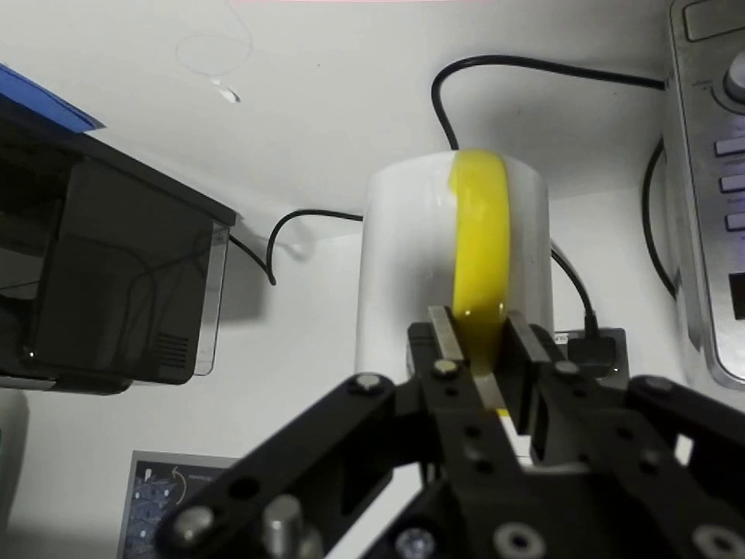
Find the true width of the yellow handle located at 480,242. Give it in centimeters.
Just about 1.6 centimeters.

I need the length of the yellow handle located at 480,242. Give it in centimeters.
I'd say 7.2 centimeters.

